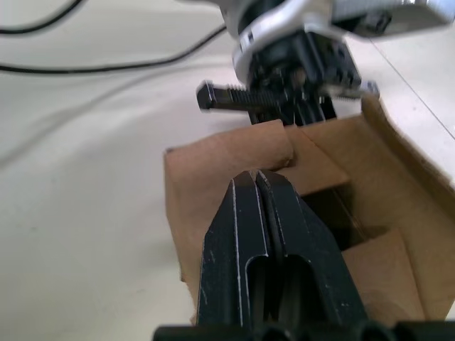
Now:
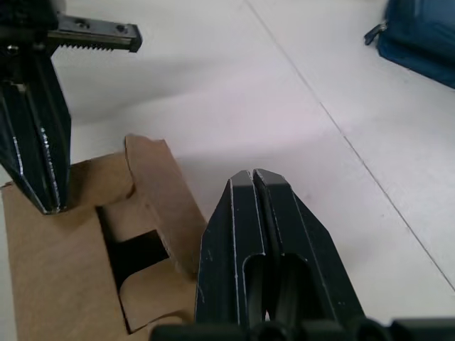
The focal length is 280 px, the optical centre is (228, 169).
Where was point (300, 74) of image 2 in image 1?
[394, 65]
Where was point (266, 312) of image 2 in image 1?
on the gripper
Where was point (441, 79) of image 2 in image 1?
out of view
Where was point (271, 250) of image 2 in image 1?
on the gripper
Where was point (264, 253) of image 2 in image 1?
on the gripper
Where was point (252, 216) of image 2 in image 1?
on the gripper
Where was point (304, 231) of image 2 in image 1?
on the gripper
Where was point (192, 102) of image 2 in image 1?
hidden
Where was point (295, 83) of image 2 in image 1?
[390, 74]
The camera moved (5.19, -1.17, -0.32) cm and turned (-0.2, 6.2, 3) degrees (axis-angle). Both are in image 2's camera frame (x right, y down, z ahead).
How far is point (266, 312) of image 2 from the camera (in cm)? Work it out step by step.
Match in image 1: it moves with the camera, so can't triangulate
Estimated depth ≈ 6.5 cm
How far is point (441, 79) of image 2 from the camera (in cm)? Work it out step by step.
Match in image 1: out of view, so can't triangulate
Estimated depth ≈ 32.2 cm
